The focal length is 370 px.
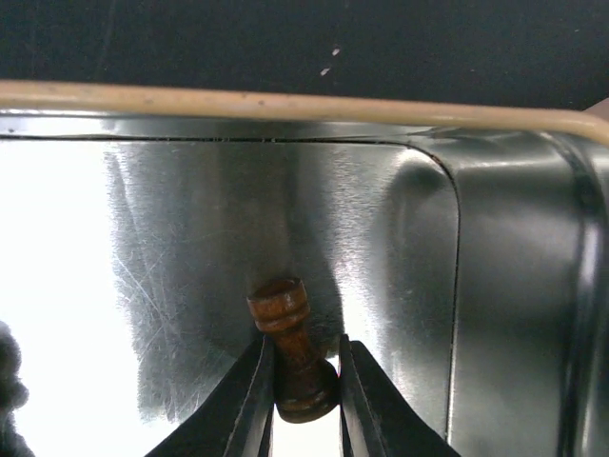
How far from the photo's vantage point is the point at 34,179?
8.6 cm

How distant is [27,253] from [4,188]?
0.051ft

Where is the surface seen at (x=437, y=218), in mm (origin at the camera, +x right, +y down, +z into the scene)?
(36, -3, 104)

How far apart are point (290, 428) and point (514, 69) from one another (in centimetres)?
12.0

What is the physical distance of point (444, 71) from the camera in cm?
10.1

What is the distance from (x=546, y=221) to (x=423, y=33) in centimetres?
6.0

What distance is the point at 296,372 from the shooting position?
0.281 ft

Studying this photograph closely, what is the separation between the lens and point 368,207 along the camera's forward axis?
0.329 feet

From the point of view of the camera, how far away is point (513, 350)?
8.5 cm

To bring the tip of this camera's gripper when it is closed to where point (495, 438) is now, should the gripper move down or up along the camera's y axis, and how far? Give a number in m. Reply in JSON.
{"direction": "down", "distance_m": 0.019}

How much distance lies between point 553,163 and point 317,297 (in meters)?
0.063

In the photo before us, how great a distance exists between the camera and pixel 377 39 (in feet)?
0.319

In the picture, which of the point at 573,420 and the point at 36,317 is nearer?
the point at 573,420

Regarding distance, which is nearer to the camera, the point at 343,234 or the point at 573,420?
the point at 573,420

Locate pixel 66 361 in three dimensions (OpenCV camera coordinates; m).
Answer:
(-0.061, 0.033, 0.093)

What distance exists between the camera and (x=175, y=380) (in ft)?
0.323

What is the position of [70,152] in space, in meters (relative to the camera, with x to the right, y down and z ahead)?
(-0.055, -0.018, 0.086)

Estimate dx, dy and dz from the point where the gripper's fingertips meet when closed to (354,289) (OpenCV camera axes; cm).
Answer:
(1.3, -1.7, 0.7)

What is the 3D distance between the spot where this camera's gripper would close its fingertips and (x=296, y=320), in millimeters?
16

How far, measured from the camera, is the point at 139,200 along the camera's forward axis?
9.0 centimetres

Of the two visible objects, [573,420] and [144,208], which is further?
[144,208]

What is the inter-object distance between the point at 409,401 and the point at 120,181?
101mm

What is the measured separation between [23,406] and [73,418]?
0.012 meters

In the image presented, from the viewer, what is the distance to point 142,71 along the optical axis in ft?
0.291

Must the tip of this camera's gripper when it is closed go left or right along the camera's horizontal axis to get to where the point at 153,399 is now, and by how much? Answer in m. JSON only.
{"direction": "left", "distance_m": 0.041}
